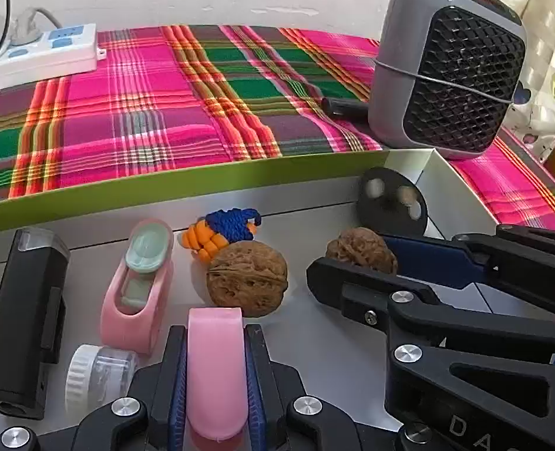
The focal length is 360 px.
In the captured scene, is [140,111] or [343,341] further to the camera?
[140,111]

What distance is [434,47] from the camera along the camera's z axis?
18.7 centimetres

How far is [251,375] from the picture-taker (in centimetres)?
9.2

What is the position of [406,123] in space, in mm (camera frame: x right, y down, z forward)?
(87, -67, 223)

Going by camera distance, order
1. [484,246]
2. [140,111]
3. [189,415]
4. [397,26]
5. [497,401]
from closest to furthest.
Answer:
[497,401] → [189,415] → [484,246] → [397,26] → [140,111]

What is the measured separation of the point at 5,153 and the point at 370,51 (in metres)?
0.423

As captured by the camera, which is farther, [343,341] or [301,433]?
[343,341]

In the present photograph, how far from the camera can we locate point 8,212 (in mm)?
109

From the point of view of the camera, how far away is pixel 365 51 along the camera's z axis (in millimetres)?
416

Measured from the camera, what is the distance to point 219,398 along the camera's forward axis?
9.4cm

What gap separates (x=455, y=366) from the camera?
7.2cm

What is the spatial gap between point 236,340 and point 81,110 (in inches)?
7.91

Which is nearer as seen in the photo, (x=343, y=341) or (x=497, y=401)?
(x=497, y=401)

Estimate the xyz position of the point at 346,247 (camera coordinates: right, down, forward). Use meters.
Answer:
(0.028, 0.009, 0.144)

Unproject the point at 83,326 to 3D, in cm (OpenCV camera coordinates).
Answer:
(-7.2, 3.8, 11.7)

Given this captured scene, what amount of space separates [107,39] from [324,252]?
32.4 centimetres

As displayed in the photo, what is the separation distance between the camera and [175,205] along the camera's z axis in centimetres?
14.4

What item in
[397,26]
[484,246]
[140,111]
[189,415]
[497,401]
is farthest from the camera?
[140,111]

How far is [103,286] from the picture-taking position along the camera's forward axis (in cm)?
13.0

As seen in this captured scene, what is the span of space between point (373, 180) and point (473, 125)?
0.118 meters

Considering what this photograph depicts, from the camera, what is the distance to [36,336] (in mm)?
89

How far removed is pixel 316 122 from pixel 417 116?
70mm

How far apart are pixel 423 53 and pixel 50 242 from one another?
219 millimetres
